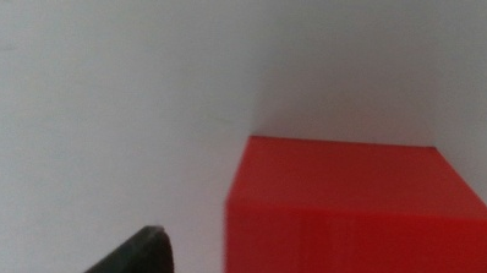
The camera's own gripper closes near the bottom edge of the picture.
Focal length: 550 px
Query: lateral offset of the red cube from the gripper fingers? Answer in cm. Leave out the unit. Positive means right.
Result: +0.3
